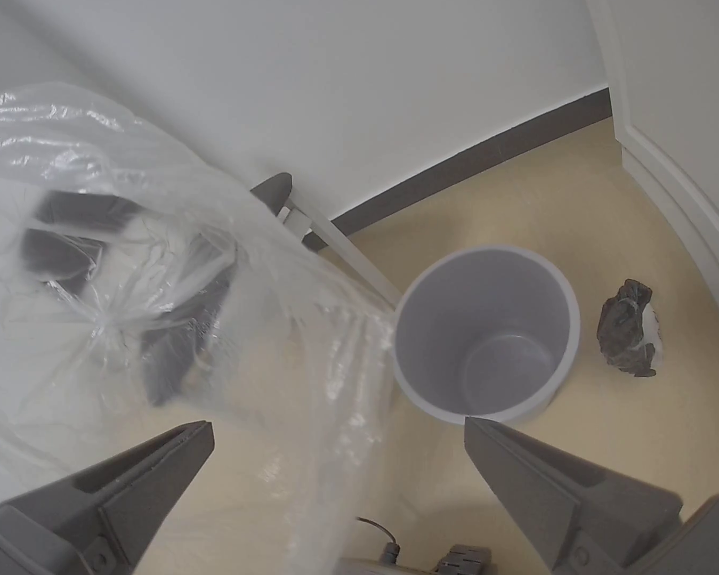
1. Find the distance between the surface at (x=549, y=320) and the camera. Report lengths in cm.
35.0 centimeters
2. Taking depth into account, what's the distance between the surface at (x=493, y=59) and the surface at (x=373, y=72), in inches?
11.6 inches
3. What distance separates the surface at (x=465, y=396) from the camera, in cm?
47.4 centimeters
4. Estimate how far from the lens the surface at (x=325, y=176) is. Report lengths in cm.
82.4 centimeters
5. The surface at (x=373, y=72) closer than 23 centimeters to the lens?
nope
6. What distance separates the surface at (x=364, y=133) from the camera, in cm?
70.5 centimeters
